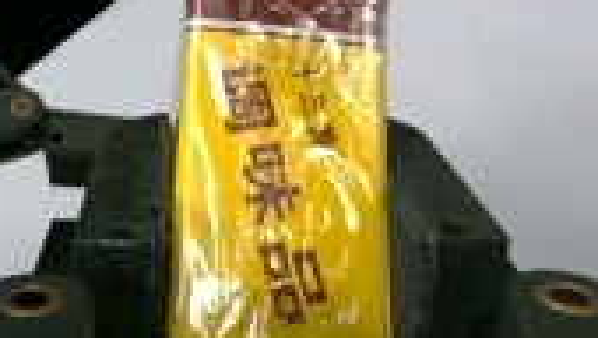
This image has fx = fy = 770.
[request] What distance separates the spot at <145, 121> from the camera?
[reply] 11.3 centimeters
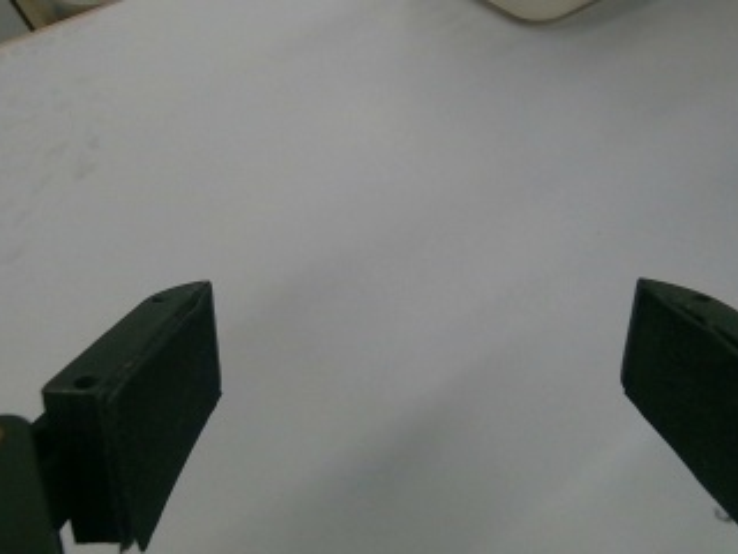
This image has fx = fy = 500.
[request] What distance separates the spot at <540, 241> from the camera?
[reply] 19.0 centimeters
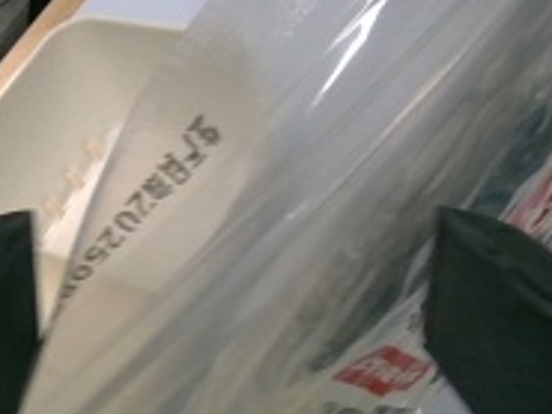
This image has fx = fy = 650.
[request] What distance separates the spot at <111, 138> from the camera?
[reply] 43.2 centimeters
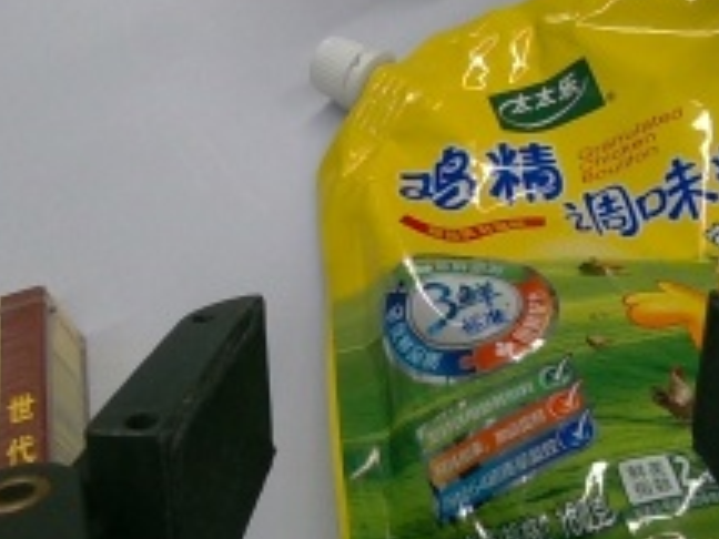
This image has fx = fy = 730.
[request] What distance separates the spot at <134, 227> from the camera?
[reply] 22.6 centimeters
